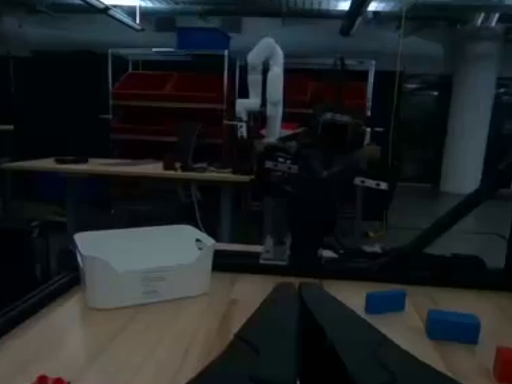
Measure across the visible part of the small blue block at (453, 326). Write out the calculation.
True size ≈ 6.5 cm
Edges: (425, 323), (479, 330)
Size in pixels = sqrt((479 - 425)^2 + (330 - 323)^2) = 54 px
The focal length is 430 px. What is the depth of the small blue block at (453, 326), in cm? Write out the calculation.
Distance = focal length * true size / size in pixels = 430 * 6.5 / 54 = 51.8 cm
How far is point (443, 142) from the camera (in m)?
4.729
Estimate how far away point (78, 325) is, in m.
0.555
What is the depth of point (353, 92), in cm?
426.3
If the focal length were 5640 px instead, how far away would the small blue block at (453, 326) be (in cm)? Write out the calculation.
Distance = focal length * true size / size in pixels = 5640 * 6.5 / 54 = 678.9 cm
